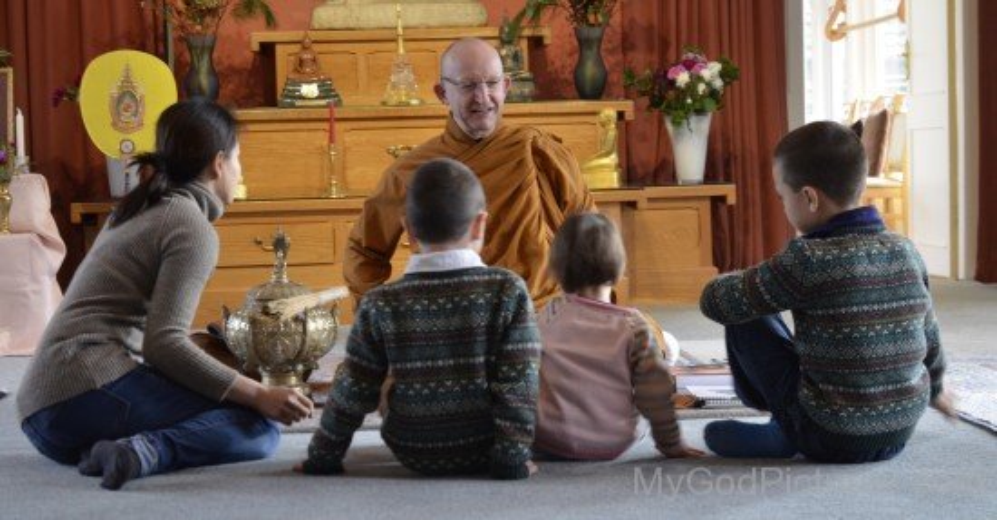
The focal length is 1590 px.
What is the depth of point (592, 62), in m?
6.629
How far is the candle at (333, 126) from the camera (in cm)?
599.2
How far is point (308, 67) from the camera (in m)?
6.512
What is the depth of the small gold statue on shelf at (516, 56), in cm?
659.4
